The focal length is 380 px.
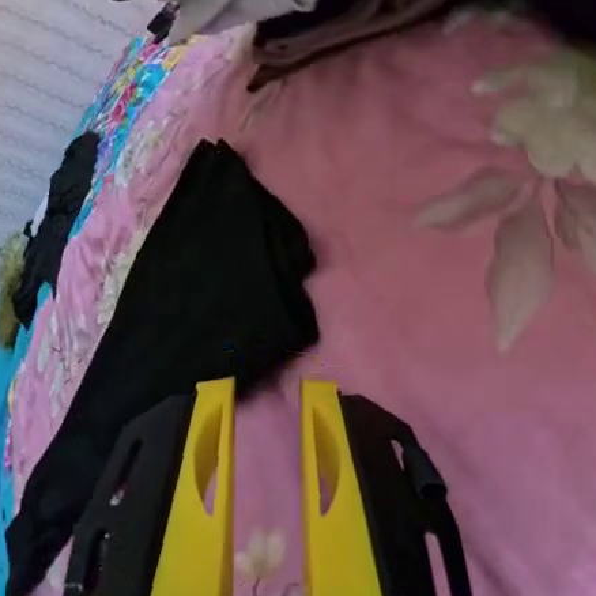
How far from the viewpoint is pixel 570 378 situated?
0.417ft

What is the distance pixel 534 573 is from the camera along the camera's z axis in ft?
0.349

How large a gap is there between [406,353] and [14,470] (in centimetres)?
116.7

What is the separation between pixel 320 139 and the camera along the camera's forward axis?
0.274m

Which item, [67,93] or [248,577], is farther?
[67,93]

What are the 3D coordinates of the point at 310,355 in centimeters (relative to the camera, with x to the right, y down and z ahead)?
(0.7, 3.2, 21.3)

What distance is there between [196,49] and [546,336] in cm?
69.1

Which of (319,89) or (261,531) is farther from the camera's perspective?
(319,89)

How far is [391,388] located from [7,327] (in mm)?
1580

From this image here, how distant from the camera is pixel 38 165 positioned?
5.482 ft

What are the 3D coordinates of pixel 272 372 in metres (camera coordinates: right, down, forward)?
(-0.015, 0.045, 0.229)

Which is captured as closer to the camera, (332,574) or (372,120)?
(332,574)

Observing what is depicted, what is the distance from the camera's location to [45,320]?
30.45 inches

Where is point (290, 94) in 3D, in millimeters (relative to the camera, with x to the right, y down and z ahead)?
(-4, -187, 332)

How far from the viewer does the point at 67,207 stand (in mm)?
941

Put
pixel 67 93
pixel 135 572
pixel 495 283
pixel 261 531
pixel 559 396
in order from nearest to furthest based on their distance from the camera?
pixel 135 572 < pixel 559 396 < pixel 495 283 < pixel 261 531 < pixel 67 93

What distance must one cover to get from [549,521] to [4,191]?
233.6 cm

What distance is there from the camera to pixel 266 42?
358 millimetres

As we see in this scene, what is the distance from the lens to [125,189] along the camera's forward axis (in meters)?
0.576

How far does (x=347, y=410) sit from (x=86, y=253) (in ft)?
2.229

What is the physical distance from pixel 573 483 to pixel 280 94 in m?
0.369

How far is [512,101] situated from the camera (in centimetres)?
18.0

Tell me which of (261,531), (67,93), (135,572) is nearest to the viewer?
(135,572)
